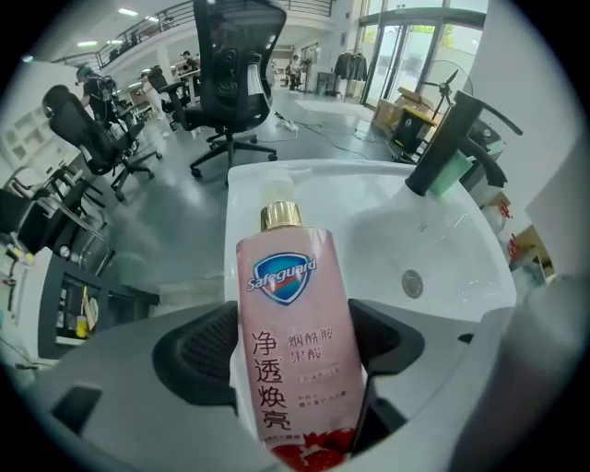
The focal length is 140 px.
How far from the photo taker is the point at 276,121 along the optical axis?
156.7 cm

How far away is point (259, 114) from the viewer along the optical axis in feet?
2.240

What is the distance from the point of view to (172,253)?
650 millimetres

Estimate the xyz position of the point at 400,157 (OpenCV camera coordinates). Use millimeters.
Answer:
(1246, -916, 1290)

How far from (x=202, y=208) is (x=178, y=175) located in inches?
22.18

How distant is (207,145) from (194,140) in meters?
0.342

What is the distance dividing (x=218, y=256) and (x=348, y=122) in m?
2.617

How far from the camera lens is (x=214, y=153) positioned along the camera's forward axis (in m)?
0.921

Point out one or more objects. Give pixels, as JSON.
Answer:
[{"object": "pink Safeguard bottle", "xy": [290, 322]}, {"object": "gold cap", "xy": [279, 215]}, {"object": "drain", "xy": [413, 284]}, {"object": "white sink", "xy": [369, 198]}]

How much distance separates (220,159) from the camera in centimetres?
105.3

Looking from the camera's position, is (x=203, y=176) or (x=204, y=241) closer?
(x=204, y=241)

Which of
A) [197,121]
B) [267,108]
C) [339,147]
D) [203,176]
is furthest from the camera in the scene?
[339,147]

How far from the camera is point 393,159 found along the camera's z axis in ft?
4.241

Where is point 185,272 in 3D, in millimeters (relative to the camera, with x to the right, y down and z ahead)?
(-566, 196, 612)

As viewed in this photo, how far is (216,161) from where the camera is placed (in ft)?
3.407

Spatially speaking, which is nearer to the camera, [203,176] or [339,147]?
[203,176]

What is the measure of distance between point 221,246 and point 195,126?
2.324 feet

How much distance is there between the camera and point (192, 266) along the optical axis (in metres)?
0.629
